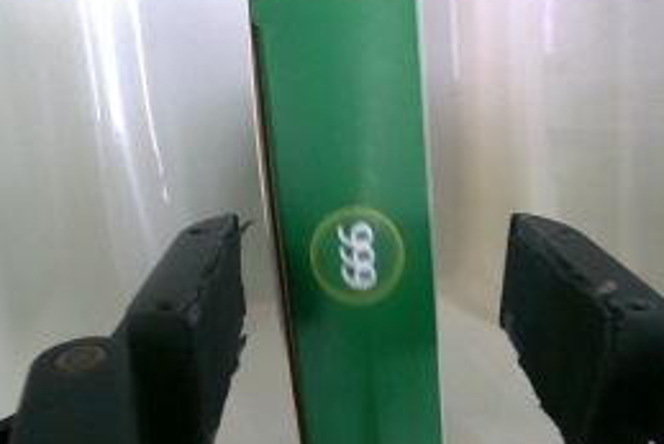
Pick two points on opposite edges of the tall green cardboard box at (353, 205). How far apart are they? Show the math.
Physical span: about 2.7 cm
Endpoints: (270, 212), (426, 200)
Span in pixels = sqrt((426 - 270)^2 + (212 - 200)^2) = 156 px
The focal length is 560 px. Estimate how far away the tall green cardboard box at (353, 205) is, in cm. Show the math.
Distance from the camera = focal length * physical span / span in pixels = 560 * 2.7 / 156 = 9.7 cm
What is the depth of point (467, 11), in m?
0.223
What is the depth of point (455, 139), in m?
0.232
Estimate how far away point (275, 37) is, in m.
0.091
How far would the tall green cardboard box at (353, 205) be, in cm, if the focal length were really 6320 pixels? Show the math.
Distance from the camera = focal length * physical span / span in pixels = 6320 * 2.7 / 156 = 109.4 cm
